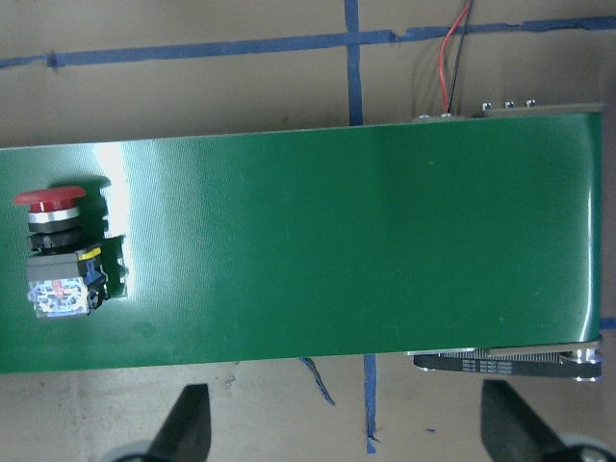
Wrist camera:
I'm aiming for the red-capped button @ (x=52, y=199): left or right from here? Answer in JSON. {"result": "left"}
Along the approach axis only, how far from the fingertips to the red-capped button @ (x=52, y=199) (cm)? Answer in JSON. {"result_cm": 12.3}
